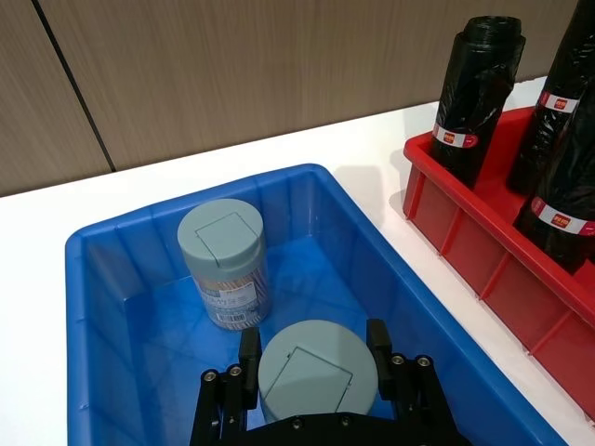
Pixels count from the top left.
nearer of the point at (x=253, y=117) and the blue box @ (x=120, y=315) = the blue box @ (x=120, y=315)
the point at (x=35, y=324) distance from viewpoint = 26.5 centimetres
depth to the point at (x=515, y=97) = 51.7 centimetres
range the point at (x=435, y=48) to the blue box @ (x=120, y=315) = 44.5 centimetres
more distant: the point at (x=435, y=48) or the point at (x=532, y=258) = the point at (x=435, y=48)
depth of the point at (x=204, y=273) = 20.2 centimetres
